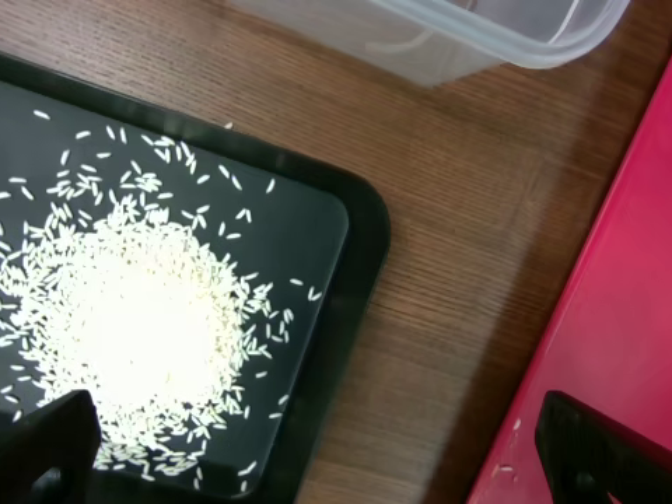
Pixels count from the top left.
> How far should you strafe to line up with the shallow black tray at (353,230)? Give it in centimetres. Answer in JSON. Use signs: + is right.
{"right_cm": 1.6}
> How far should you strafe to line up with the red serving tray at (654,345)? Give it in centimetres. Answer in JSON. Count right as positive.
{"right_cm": 18.0}
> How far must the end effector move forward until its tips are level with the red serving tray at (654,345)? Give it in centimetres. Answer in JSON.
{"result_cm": 12.6}
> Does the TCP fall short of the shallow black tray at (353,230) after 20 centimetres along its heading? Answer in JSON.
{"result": false}
